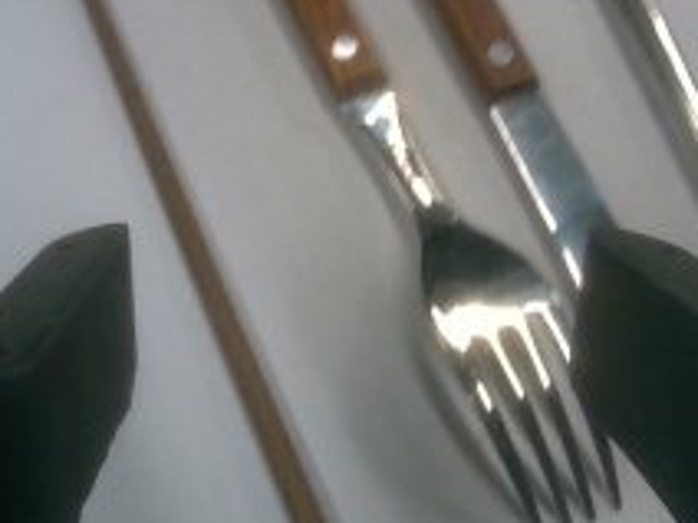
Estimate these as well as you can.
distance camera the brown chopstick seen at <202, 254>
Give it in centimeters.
16.4 centimeters
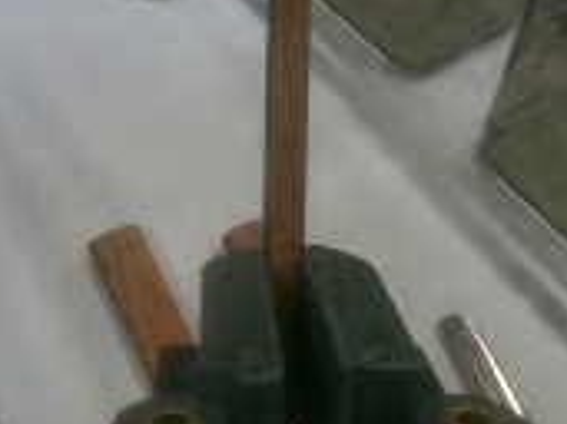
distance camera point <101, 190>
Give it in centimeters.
22.7 centimeters
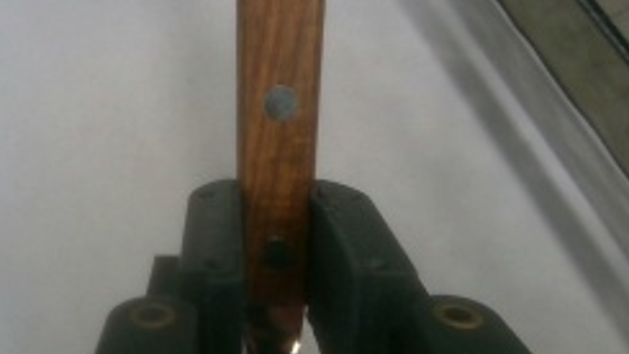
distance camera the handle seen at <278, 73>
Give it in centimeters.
8.2 centimeters
